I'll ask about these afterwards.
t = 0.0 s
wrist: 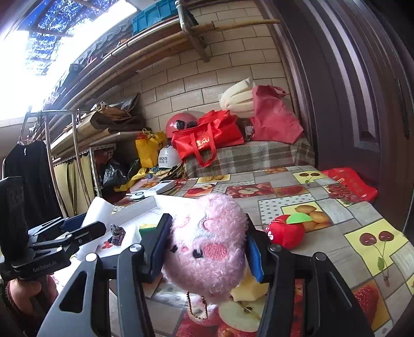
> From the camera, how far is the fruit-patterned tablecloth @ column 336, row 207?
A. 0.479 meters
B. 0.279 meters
B
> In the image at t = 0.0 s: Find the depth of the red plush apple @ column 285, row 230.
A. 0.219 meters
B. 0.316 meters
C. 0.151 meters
A
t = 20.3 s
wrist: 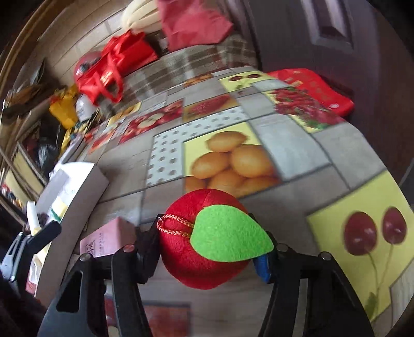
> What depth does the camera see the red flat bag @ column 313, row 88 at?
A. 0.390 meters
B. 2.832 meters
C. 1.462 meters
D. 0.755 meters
A
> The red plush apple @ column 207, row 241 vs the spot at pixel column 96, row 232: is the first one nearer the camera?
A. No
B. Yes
B
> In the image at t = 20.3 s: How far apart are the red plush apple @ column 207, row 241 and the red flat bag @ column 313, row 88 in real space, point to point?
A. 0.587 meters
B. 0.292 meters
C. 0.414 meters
A
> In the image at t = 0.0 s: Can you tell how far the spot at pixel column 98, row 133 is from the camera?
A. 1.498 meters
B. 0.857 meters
B
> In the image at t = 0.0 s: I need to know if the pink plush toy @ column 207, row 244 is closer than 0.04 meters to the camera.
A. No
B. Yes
A
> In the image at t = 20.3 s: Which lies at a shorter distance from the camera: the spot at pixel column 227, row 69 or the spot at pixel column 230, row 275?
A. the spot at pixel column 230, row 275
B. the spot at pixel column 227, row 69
A
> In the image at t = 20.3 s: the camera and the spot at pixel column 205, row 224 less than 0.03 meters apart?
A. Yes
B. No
B
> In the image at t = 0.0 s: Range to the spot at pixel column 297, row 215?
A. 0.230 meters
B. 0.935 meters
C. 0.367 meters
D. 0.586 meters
A
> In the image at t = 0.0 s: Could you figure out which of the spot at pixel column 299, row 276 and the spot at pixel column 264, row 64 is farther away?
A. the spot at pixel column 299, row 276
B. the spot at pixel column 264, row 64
B
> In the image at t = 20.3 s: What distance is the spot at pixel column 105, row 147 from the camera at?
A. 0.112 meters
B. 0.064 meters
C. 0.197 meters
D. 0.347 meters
D
